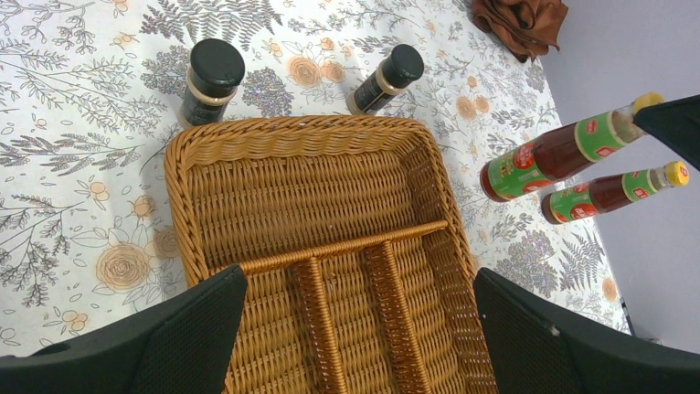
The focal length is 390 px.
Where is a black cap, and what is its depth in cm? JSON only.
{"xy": [215, 57], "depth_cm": 30.4}
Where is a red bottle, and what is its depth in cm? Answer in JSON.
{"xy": [551, 157], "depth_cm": 38.6}
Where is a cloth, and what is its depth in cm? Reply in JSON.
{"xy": [525, 22], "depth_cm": 66.5}
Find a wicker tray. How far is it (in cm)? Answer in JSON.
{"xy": [312, 197], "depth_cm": 42.6}
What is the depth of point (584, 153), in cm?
36.1
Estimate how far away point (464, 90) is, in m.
0.609
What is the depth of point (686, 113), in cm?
28.1
